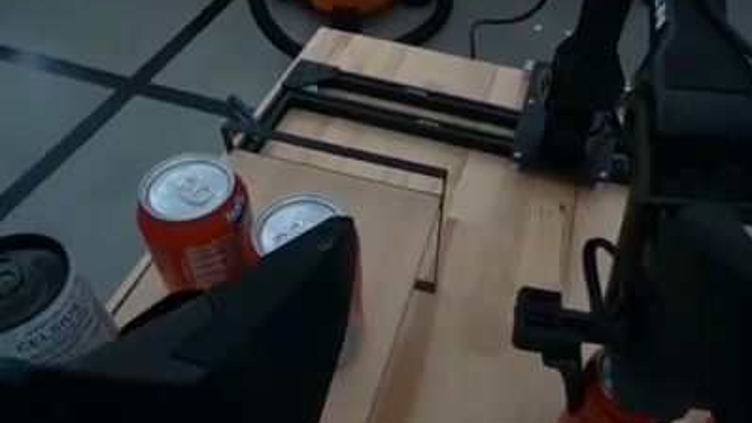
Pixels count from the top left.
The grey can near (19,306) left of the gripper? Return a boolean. true
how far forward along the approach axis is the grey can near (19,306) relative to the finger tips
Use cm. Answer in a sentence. The forward offset of the grey can near (19,306) from the gripper's fingertips along the approach axis is 12.9 cm.
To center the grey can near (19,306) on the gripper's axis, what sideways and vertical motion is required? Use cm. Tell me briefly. Move the gripper 20.4 cm left and 10.3 cm down.
